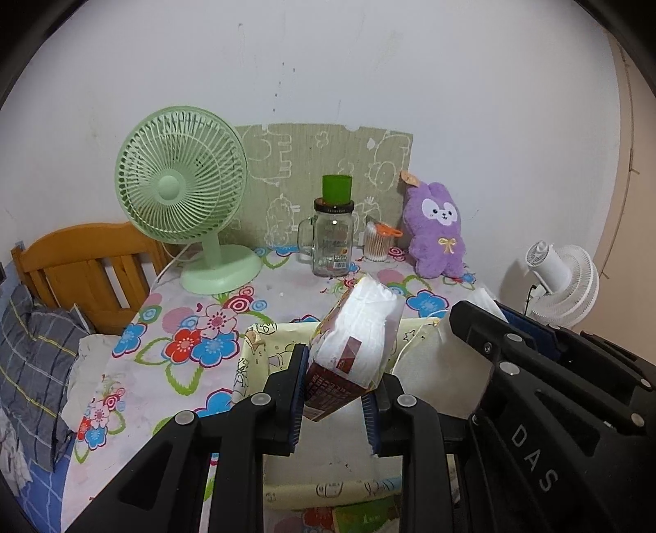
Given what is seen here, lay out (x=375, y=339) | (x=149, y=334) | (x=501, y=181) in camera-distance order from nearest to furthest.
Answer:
(x=375, y=339) → (x=149, y=334) → (x=501, y=181)

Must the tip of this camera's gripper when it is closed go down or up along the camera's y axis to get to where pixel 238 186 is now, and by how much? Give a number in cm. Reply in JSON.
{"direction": "up", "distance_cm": 17.7}

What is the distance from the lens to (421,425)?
6.1 cm

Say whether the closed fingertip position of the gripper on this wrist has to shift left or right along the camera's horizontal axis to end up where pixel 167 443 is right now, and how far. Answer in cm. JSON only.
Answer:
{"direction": "left", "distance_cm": 4.6}

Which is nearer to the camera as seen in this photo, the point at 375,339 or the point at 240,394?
the point at 375,339

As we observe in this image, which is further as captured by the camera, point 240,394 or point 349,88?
point 349,88

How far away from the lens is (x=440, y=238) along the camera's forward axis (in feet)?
1.553

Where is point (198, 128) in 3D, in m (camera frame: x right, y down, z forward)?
(-0.170, -0.203, 0.244)

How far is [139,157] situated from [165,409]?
33.2 centimetres

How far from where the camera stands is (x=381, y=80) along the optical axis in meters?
0.392

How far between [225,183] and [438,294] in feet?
1.345

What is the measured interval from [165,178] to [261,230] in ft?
1.022

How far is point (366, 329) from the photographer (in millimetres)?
92

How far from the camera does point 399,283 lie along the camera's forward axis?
18.77 inches

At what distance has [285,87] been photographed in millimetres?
386

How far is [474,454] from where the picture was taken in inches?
1.94

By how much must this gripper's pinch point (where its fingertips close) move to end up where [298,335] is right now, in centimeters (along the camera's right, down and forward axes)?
(-3.0, 1.1, 10.2)

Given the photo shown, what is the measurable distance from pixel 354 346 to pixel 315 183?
49.8 centimetres

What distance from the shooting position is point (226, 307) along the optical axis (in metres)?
0.396

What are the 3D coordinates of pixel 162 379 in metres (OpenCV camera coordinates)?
(-0.224, 0.123, 0.264)

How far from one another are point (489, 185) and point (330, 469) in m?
0.712

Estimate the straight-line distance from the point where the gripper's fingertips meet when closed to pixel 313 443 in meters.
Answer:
0.152

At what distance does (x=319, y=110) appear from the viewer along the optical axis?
0.425m

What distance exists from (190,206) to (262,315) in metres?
0.198

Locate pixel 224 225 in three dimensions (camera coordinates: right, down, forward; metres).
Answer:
(-0.164, -0.095, 0.358)

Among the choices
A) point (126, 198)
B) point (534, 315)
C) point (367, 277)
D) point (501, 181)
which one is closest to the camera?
point (367, 277)

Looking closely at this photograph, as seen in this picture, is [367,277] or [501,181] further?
[501,181]
